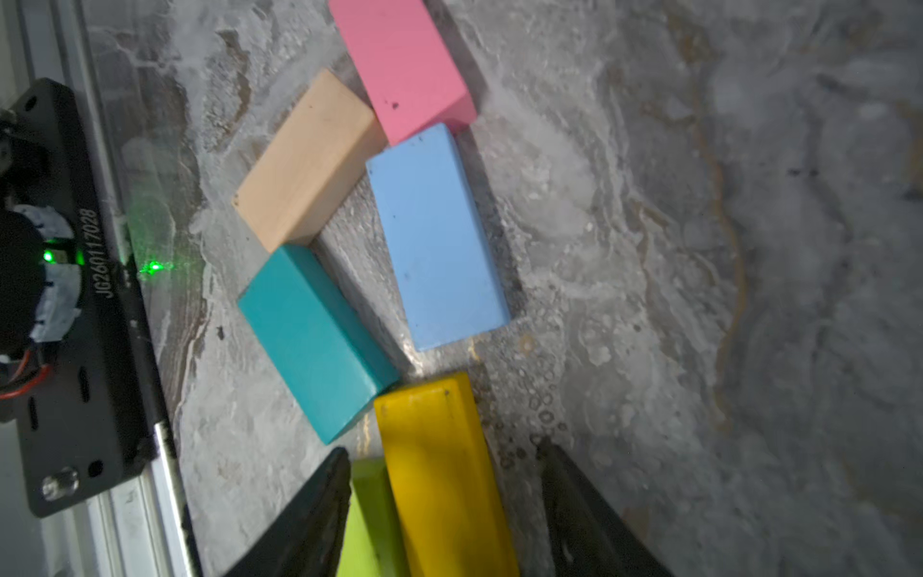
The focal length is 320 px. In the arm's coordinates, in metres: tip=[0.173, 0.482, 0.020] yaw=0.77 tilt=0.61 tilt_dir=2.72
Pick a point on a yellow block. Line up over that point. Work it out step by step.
Yellow block: at (439, 474)
Where the gripper would land: (449, 466)
Gap right in the image ≈ -0.001 m
Gap up in the image ≈ 0.000 m
Image right, in the arm's axes = (cos(yaw), sin(yaw)) = (cos(0.77), sin(0.77)) = (0.718, 0.696)
Image up, in the arm's axes = (-sin(yaw), cos(yaw)) = (-0.696, 0.718)
Move = gap right × image right + gap up × image up = -0.001 × (0.718, 0.696) + 0.000 × (-0.696, 0.718) = (-0.001, -0.001) m
Goal = tip + move = (0.173, 0.482) + (-0.001, -0.001) = (0.172, 0.481) m
Length of the move = √((-0.001)² + (-0.001)²) = 0.001 m
Lined up to begin with (within 0.02 m)? 0.001 < 0.02, so yes
